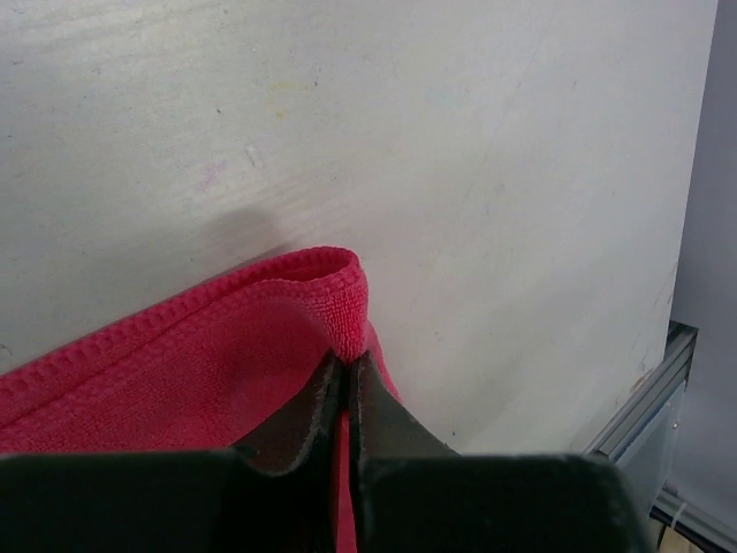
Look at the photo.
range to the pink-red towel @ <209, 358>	14.9 cm
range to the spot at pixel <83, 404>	13.0 cm
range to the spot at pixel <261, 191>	15.3 cm
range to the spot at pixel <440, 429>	26.2 cm
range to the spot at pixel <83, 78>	11.4 cm
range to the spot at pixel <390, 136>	17.9 cm
